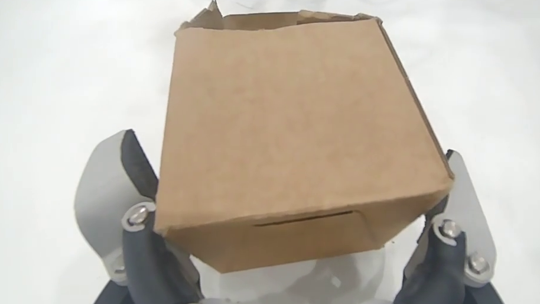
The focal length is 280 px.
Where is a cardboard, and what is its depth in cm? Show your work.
Location: (301, 145)
Edges: (165, 132), (444, 157)
Size in the image = sqrt((444 - 165)^2 + (157 - 132)^2) = 280 px
Actual size: about 8.6 cm
Distance = focal length * actual size / size in the image = 280 * 8.6 / 280 = 8.6 cm
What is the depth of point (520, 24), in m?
0.25
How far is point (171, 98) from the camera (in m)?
0.10
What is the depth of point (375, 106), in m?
0.09
